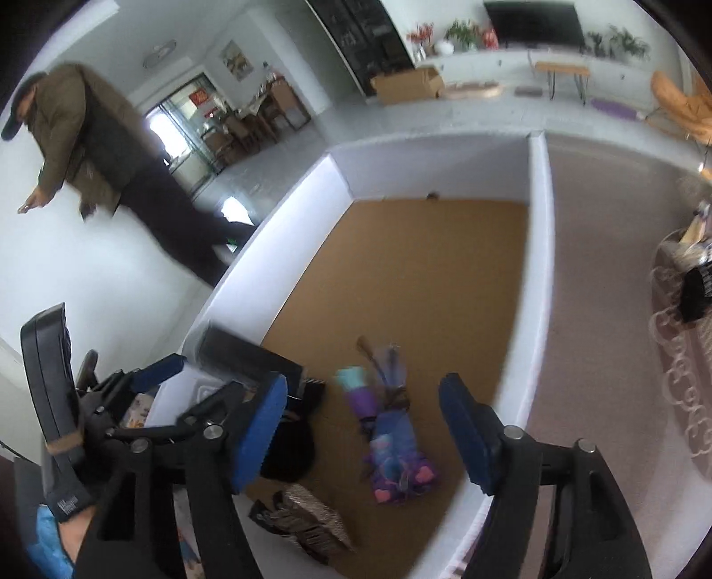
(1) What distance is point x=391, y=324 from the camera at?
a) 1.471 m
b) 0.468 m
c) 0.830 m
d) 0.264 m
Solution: d)
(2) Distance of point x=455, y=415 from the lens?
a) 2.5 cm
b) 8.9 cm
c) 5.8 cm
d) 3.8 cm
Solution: b)
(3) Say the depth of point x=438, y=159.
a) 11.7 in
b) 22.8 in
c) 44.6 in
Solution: a)
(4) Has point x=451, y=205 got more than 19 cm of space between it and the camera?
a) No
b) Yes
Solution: b)
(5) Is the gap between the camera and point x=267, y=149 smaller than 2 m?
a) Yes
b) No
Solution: b)
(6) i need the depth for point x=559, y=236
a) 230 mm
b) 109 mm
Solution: a)
